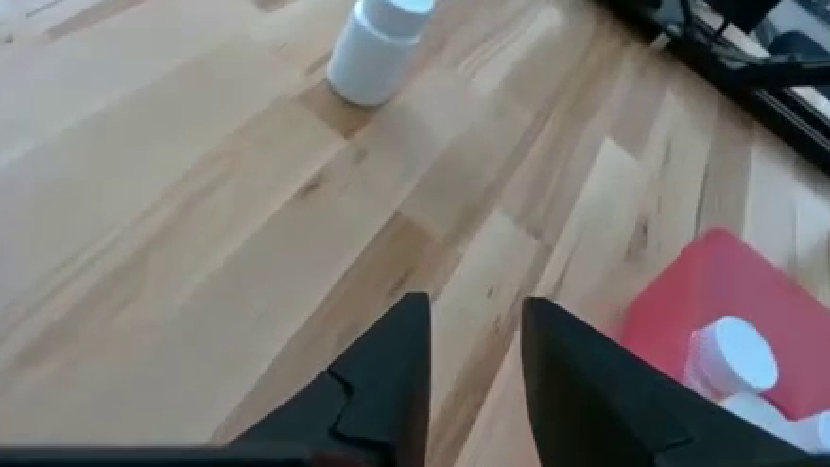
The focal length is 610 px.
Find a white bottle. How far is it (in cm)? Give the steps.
Pixel: (392, 10)
Edge pixels: (349, 21), (413, 53)
Apparent span = sqrt((413 - 349)**2 + (53 - 21)**2) = 72 px
Real span ~ 3.8 cm
Depth = focal length * real span / apparent span = 610 * 3.8 / 72 = 32.2 cm
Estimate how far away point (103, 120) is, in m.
0.279
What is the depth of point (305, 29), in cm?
37.8
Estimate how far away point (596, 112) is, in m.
0.477
